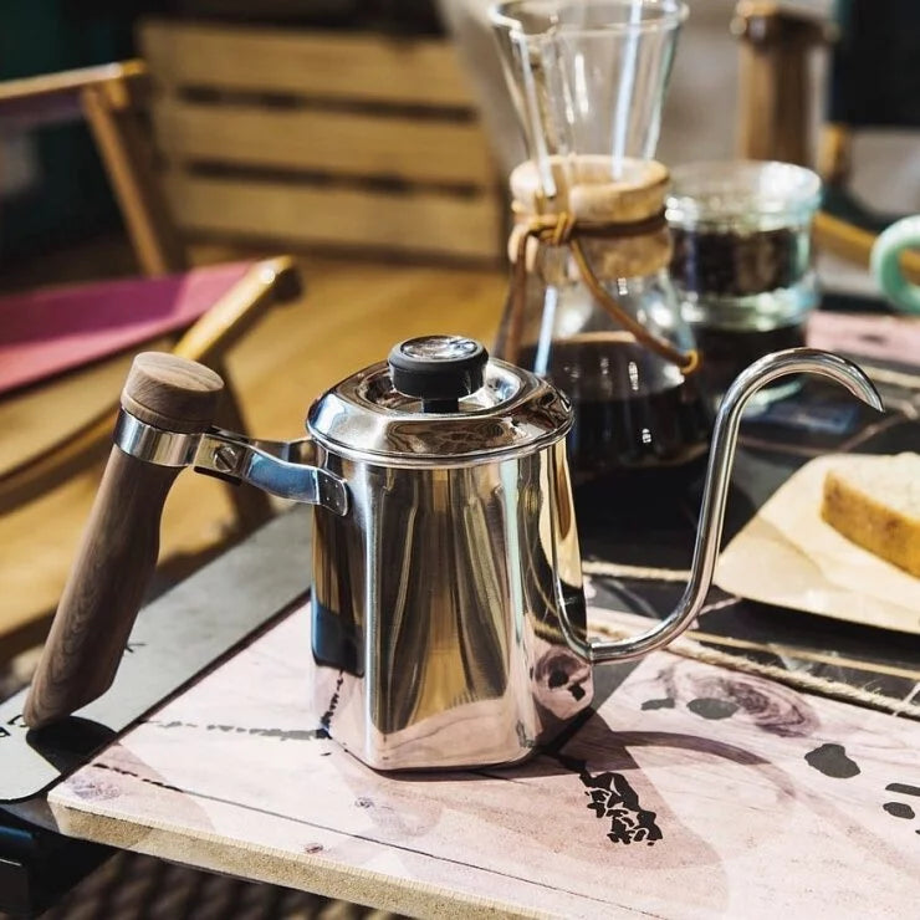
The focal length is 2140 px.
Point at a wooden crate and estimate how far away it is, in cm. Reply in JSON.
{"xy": [322, 139], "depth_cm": 256.7}
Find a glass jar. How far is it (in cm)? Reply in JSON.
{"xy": [744, 260], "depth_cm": 99.4}
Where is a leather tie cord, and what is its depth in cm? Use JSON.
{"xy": [613, 308], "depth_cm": 83.3}
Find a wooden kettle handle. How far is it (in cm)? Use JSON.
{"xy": [119, 542], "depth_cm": 73.0}
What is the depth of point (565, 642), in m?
0.740
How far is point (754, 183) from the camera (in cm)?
105.3
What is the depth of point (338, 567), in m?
0.723
